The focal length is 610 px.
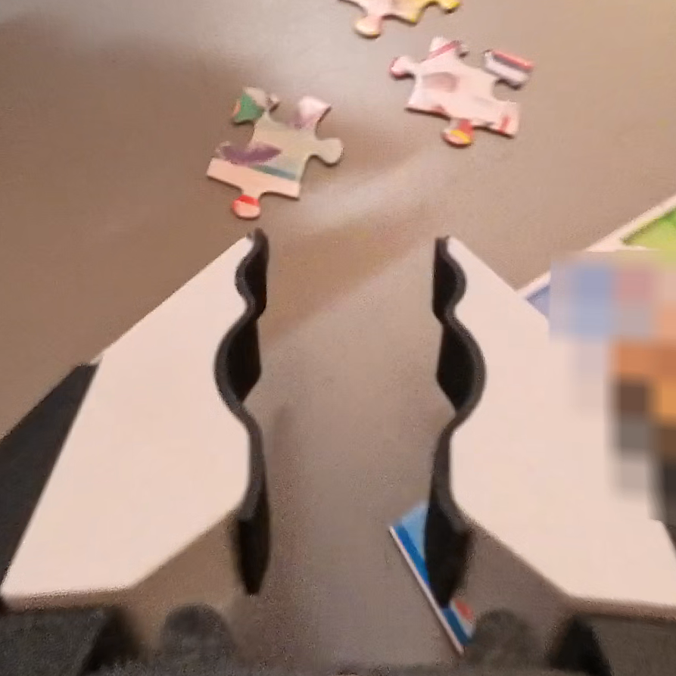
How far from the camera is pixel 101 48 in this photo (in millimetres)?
224

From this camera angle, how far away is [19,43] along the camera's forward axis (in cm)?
22.5

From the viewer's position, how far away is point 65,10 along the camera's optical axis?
22.9cm

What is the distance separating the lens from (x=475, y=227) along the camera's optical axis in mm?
198

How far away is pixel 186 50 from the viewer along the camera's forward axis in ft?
0.730

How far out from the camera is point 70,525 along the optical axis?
0.235ft

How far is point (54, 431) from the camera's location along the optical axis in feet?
0.274

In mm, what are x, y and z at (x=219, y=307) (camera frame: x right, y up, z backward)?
(-20, 6, -106)

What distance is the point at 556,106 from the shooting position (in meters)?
0.210

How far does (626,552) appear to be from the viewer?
0.068 meters
